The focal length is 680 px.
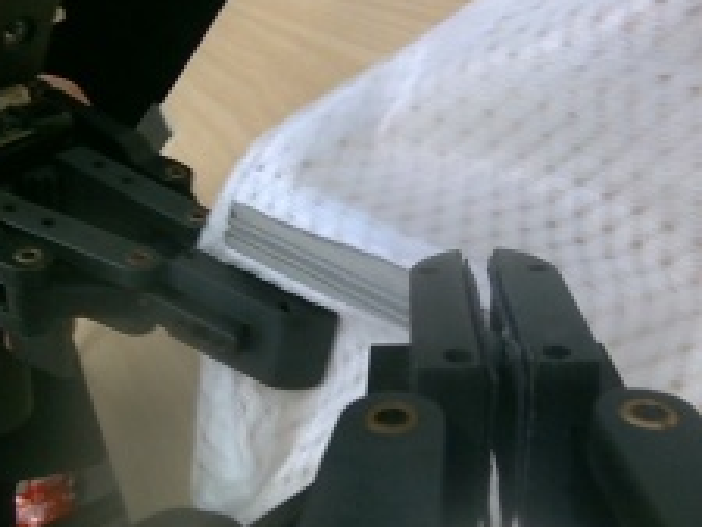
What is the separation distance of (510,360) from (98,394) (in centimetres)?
30.2

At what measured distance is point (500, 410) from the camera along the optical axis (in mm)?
80

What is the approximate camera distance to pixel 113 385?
1.089 ft

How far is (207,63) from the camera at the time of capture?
1.298 ft

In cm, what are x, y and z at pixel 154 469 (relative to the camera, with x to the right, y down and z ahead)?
(-7.8, 8.3, 28.0)

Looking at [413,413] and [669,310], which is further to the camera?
[669,310]

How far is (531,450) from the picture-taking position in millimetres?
73

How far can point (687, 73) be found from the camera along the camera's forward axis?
5.66 inches

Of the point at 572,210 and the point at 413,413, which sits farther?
the point at 572,210

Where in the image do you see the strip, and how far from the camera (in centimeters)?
[313, 260], 14.5 centimeters

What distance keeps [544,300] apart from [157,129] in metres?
0.359

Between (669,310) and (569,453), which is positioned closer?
(569,453)

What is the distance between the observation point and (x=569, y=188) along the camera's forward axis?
0.155 metres

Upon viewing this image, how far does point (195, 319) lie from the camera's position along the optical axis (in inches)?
5.81

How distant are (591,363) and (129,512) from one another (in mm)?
259

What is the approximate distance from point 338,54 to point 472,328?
0.756 ft

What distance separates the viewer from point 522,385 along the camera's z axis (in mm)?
74

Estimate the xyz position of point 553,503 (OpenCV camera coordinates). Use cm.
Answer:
(2.3, 2.7, 7.4)
